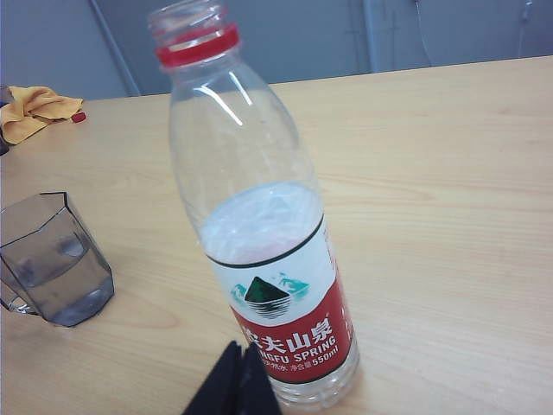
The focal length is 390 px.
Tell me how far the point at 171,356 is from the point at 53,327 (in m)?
0.14

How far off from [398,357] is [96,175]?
1.835ft

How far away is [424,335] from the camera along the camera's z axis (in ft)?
0.87

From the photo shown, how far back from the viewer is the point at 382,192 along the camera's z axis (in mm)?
408

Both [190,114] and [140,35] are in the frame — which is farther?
[140,35]

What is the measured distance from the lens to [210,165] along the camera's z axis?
0.15 meters

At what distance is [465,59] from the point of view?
1.67m

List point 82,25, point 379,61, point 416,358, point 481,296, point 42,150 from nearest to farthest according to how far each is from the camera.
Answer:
1. point 416,358
2. point 481,296
3. point 42,150
4. point 379,61
5. point 82,25

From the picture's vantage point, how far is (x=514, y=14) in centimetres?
150.4

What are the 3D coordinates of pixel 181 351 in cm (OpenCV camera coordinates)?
(-7.7, 11.2, 30.3)

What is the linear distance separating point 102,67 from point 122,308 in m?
2.45

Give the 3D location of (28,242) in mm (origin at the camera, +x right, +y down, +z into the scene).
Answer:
(-192, 28, 301)

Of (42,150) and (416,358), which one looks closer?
(416,358)

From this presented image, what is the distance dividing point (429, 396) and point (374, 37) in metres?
1.81

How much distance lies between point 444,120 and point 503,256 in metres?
0.25

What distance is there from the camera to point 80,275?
13.56 inches

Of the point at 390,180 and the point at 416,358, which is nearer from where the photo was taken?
the point at 416,358

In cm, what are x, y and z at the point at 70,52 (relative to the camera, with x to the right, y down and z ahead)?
(-120.0, -87.5, 224.5)

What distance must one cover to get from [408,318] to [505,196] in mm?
163

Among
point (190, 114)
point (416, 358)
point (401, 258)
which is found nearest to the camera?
point (190, 114)

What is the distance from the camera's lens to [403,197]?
392mm

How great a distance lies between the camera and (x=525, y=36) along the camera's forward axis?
1.53 meters

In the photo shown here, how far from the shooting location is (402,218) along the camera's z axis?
1.207 ft
